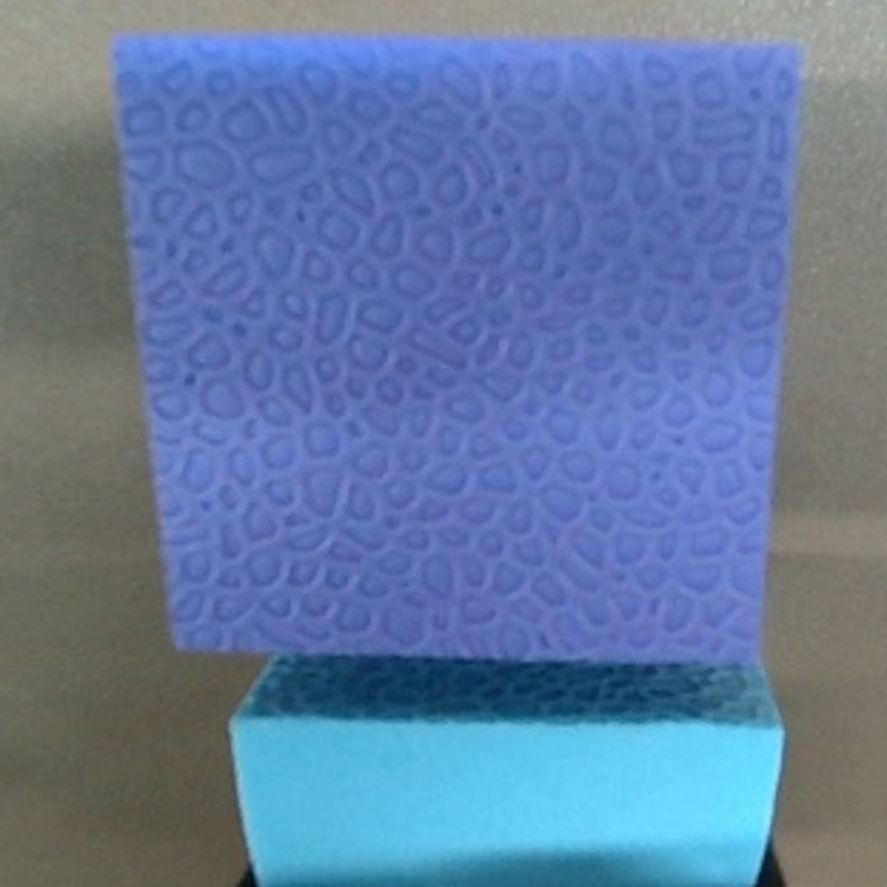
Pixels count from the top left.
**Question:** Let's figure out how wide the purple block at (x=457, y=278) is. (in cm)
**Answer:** 5.8 centimetres

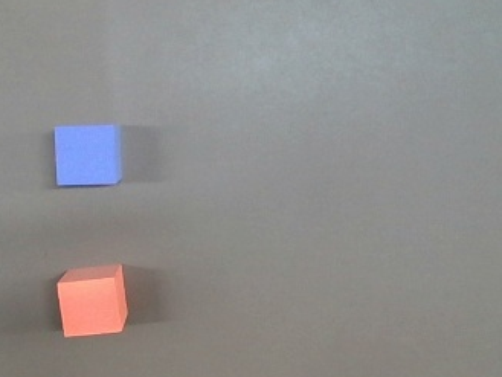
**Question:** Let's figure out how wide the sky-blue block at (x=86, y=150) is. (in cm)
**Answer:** 6.7 centimetres

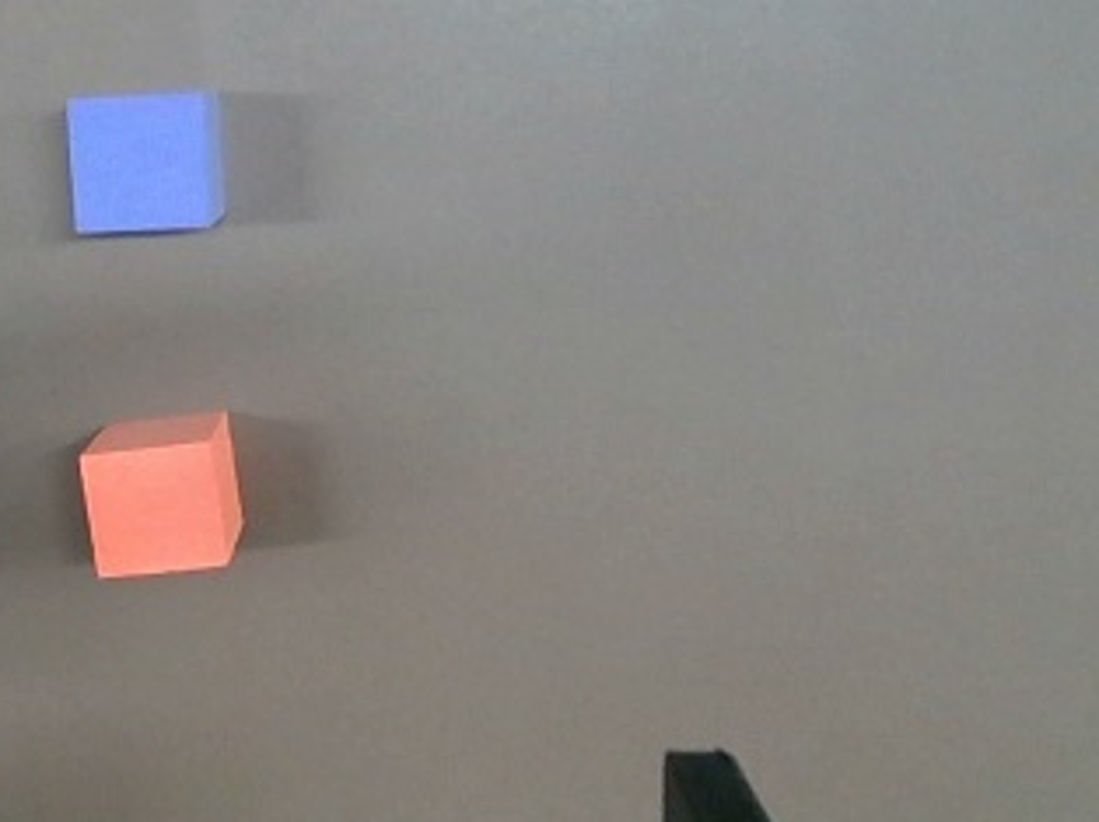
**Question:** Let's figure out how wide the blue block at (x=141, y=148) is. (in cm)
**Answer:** 6.7 centimetres

